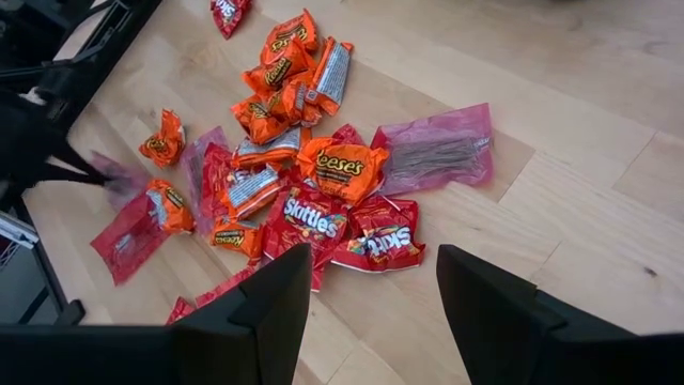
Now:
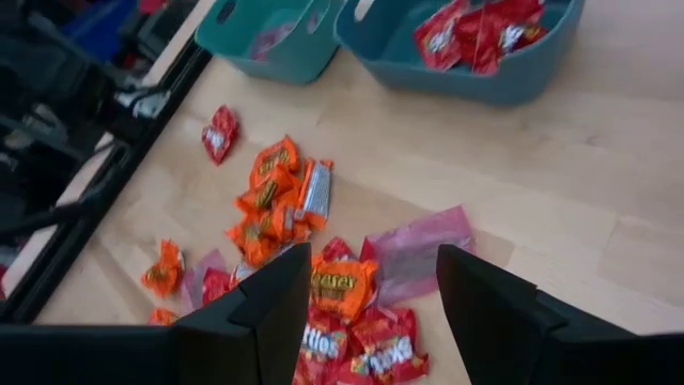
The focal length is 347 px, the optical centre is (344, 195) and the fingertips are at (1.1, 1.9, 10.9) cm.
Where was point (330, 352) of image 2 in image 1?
[328, 231]
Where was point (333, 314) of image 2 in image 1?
[336, 199]
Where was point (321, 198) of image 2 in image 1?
[336, 81]
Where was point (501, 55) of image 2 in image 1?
out of view
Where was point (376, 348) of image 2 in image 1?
[375, 233]
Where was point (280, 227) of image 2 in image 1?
[290, 104]
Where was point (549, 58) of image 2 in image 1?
out of view
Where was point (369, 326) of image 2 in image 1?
[370, 212]
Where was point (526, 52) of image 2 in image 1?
out of view
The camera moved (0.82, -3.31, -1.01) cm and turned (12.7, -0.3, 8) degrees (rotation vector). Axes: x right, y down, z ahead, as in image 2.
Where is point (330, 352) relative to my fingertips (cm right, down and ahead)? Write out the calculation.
In image 1: (328, 231)
Lens distortion: small
With the camera's turn undone = (328, 231) rotated by (-12.7, 0.3, -8) degrees = (340, 314)
Parallax in y = 314 - 352 = -38 px
Pixels from centre = 314 - 195 = 119 px
Depth = (focal length · move down - pixels from centre · move ahead) / parallax = (347 · (-3.31) - 119 · (-1.01)) / (-38) = (-1148.57 - (-120.19)) / (-38) = -1028.38 / (-38) = 27.1 cm
Right of the camera = (x - centre x) · depth / focal length = (330 - 344) · 27.1 / 347 = -1.1 cm
Down from the camera = (y - centre y) · depth / focal length = (352 - 195) · 27.1 / 347 = 12.3 cm
Offset = (right, down, depth) - fingertips = (-1.1, 12.3, 27.1) - (1.1, 1.9, 10.9) = (-2.2, 10.4, 16.2) cm
If I closed now, would that point be between the fingertips? no
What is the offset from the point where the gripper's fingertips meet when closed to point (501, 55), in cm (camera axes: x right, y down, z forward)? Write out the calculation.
In image 1: out of view, so can't triangulate
Depth ≈ 30.0 cm
Right of the camera ≈ 13.7 cm
Down from the camera ≈ -12.2 cm
Offset = (right, down, depth) - fingertips = (13.7, -12.2, 30.0) - (1.1, 1.9, 10.9) = (12.6, -14.1, 19.1) cm
If I closed now, would that point be between the fingertips? no
